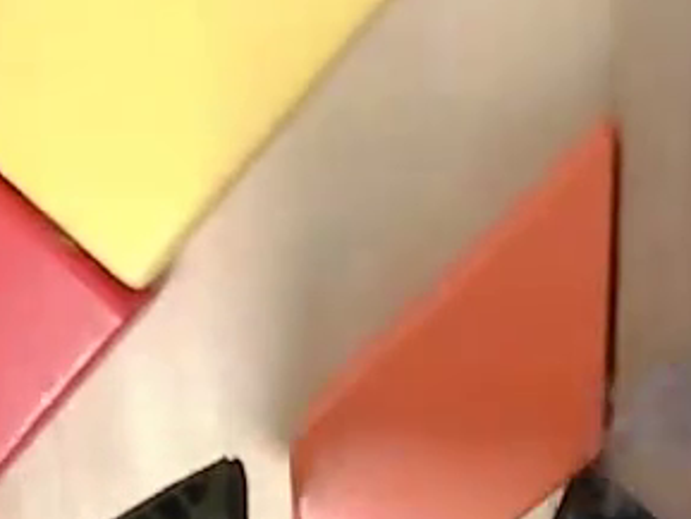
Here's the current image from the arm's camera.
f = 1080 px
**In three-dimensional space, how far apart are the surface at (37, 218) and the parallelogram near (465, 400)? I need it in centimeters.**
5.9 centimeters.

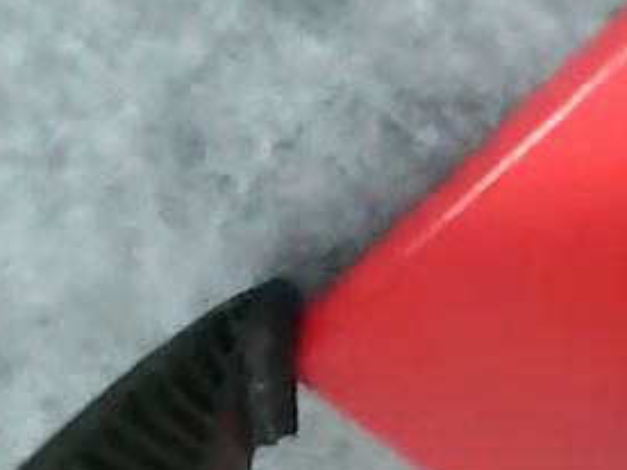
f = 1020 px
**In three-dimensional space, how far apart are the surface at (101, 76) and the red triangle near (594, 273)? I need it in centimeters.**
5.6 centimeters.

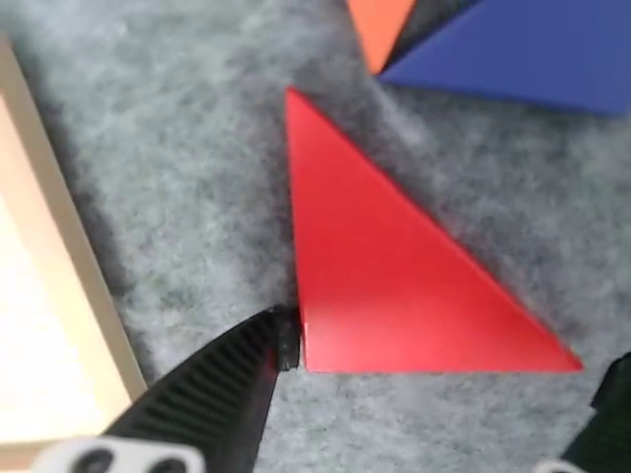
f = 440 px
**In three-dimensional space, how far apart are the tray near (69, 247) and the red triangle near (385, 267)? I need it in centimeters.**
7.3 centimeters.

